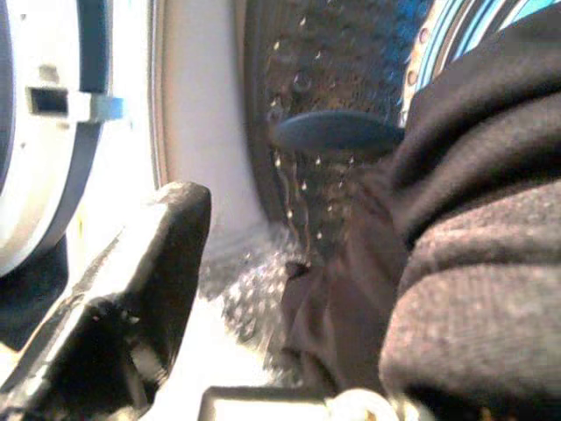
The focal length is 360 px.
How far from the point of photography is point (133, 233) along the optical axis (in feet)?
0.214

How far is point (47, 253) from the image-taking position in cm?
26.3

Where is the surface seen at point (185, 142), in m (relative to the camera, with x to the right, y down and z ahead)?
(-0.070, -0.047, 0.258)

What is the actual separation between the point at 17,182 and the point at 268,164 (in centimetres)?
20.4

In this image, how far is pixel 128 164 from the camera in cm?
23.0

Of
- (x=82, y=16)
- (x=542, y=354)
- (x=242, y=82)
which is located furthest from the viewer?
(x=242, y=82)

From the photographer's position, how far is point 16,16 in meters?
0.191

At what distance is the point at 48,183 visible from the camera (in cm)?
22.9

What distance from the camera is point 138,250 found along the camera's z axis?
0.062 metres

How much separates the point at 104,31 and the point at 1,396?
223mm

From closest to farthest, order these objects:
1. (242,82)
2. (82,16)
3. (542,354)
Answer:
(542,354), (82,16), (242,82)

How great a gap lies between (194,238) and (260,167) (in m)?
0.271

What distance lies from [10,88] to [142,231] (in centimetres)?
19.8

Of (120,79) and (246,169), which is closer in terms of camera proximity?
(120,79)

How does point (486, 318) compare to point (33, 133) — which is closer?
point (486, 318)

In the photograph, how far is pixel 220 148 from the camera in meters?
0.291

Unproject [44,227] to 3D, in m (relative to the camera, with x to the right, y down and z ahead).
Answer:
(-0.165, 0.015, 0.245)

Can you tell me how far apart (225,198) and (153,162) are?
7.6 cm

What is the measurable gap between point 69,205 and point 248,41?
7.68 inches

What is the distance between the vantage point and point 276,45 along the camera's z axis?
13.46 inches

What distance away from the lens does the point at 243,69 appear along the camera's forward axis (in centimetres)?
30.8

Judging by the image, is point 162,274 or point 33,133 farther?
point 33,133

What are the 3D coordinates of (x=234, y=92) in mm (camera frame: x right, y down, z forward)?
(-40, -97, 301)
